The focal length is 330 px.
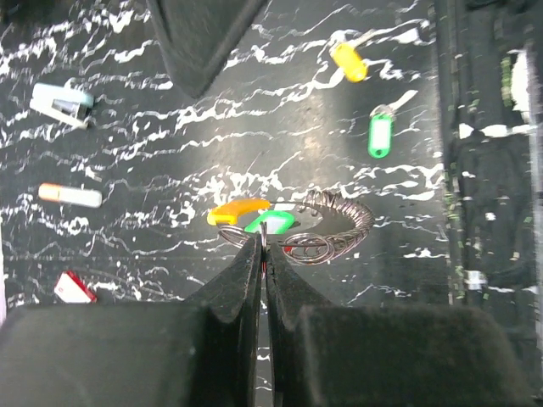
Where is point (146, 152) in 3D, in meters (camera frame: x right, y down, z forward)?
(-0.171, -0.077, 0.476)

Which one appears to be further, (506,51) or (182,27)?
(506,51)

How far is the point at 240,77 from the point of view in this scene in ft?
1.405

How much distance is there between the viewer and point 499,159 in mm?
342

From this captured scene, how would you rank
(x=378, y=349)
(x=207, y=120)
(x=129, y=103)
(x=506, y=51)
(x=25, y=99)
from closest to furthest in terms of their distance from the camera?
(x=378, y=349)
(x=506, y=51)
(x=207, y=120)
(x=129, y=103)
(x=25, y=99)

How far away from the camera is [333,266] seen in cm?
39.7

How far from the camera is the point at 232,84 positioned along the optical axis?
0.432 m

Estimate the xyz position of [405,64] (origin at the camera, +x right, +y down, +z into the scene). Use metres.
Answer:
(0.155, -0.157, 0.366)

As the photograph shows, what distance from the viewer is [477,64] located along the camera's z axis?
34.6 centimetres

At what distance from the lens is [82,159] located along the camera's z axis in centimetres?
51.4

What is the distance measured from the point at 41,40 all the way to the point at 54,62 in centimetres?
4.9

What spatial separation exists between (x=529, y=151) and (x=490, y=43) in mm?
119

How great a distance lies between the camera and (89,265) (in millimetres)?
514

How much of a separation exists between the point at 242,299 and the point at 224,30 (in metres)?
0.089

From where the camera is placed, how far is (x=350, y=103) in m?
0.386

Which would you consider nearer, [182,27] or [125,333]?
[125,333]

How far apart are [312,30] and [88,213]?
1.360ft

